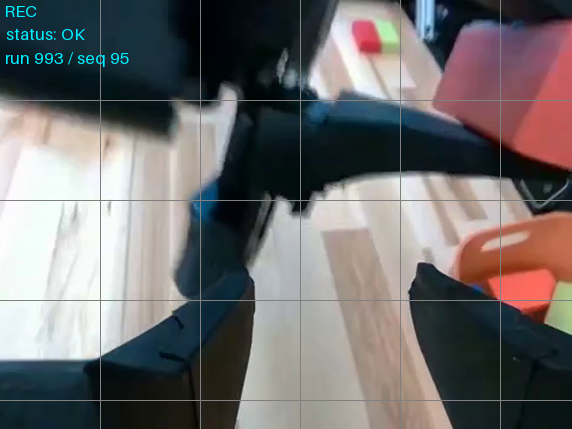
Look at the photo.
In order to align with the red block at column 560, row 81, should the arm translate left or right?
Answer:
Right
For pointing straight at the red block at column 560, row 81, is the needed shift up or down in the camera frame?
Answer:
Up
